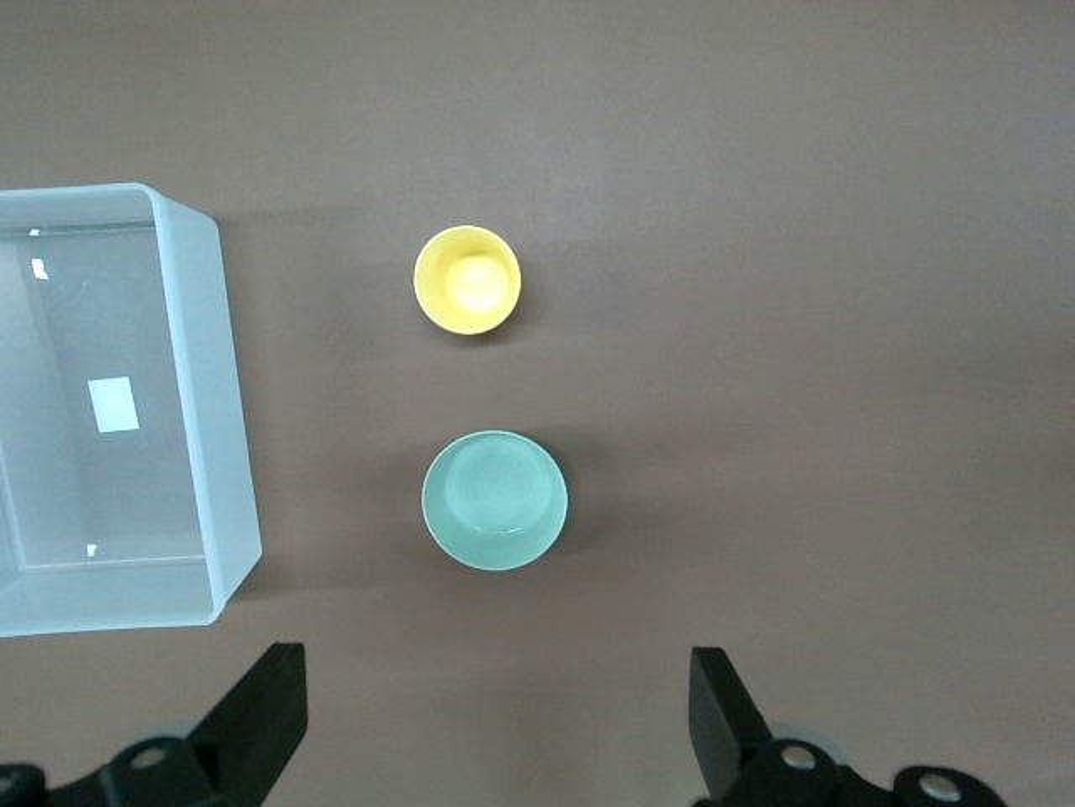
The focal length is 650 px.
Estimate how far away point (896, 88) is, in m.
0.521
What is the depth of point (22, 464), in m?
0.574
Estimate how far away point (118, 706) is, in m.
0.627
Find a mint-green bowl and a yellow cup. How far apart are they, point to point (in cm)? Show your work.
Mint-green bowl: at (494, 491), depth ~ 58.6 cm
Yellow cup: at (467, 281), depth ~ 54.2 cm
Gap across the image ~ 18.1 cm
Depth gap = 58.6 - 54.2 = 4.4 cm
Straight-line distance = sqrt(gap across the image**2 + depth gap**2) = sqrt(18.1**2 + 4.4**2) = 18.6 cm
